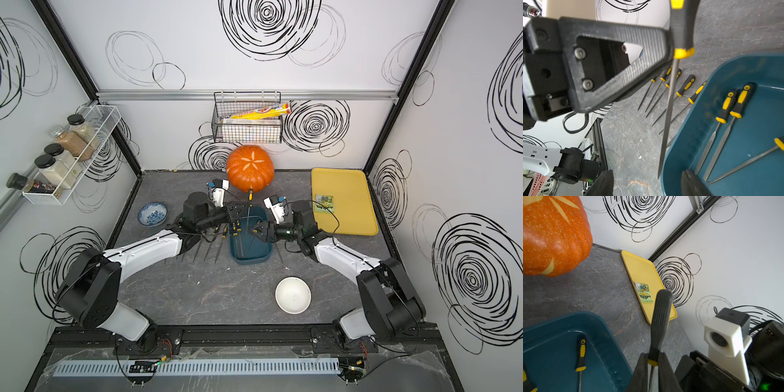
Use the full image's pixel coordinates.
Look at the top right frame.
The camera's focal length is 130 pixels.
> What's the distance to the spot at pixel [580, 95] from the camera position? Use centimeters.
The camera is 9.6 centimeters from the spot at pixel [580, 95].
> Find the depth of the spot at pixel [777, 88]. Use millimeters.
The spot at pixel [777, 88] sits about 219 millimeters away.
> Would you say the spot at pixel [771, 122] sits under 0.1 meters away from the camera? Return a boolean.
False
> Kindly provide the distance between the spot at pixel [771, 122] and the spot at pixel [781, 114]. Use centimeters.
My estimate is 1.5 centimeters.
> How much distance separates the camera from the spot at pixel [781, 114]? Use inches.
I'd estimate 7.9 inches.
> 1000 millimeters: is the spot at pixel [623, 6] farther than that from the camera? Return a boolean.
False
